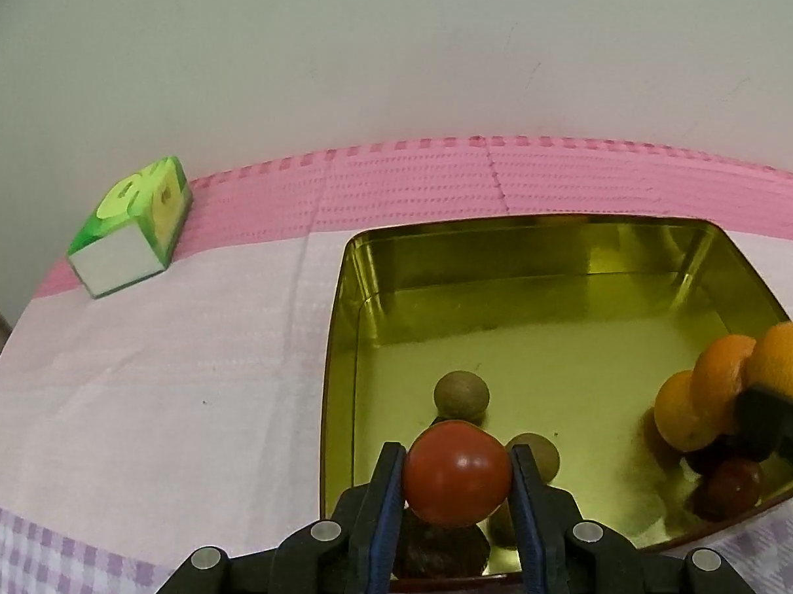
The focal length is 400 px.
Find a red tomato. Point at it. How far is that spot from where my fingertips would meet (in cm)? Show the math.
Where the fingertips would meet: pixel (452, 455), depth ≈ 13.1 cm
Red tomato: pixel (458, 469), depth ≈ 10.2 cm
Ahead = object depth − fingertip depth = 10.2 − 13.1 = -2.9 cm
Right of the fingertips ≈ 0.1 cm
Down from the fingertips ≈ -0.4 cm
Total distance = √(ahead² + right² + down²) = √((-2.9)² + 0.1² + (-0.4)²) = 2.9 cm
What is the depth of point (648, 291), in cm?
24.6
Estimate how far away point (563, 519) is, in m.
0.085
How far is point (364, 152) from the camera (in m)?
0.377
